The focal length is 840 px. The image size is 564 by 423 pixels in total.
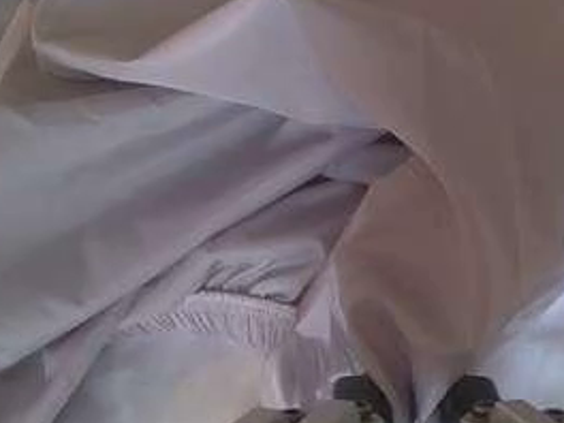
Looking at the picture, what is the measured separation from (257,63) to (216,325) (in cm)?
9.5

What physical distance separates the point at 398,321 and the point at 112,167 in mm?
140

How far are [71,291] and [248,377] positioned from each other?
0.072m

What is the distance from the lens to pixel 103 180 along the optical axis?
304mm

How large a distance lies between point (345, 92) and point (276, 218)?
5.8cm

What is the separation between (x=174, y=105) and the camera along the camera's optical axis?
296 mm

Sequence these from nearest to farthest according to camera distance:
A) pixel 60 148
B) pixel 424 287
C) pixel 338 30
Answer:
pixel 424 287 → pixel 338 30 → pixel 60 148

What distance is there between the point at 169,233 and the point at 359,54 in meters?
0.098

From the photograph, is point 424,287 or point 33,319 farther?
point 33,319

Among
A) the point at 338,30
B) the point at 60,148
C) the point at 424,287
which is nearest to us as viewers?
the point at 424,287

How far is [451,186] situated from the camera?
221mm

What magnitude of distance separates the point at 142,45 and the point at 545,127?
147 mm

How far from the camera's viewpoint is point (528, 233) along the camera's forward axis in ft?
0.712

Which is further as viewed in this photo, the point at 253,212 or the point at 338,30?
the point at 253,212

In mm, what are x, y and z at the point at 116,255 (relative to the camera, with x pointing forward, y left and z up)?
(306, 58, -15)

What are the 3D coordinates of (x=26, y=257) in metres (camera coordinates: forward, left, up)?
(0.308, 0.090, -0.016)

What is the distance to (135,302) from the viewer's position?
315mm

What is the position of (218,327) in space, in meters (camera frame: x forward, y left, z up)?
(0.303, 0.022, -0.041)

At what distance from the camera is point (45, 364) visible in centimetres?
32.0

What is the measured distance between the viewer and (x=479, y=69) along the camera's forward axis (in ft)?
0.793

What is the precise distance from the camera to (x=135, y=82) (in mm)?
301

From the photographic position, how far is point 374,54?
0.248 meters

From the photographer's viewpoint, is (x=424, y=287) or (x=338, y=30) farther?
(x=338, y=30)
